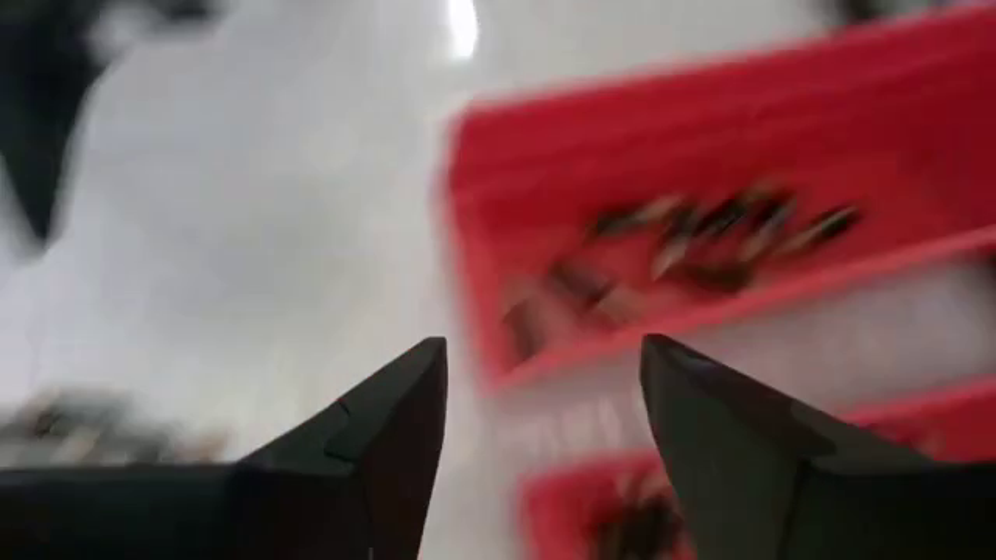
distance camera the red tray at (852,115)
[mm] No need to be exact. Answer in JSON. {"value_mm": 251}
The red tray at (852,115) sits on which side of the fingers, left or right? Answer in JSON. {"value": "right"}
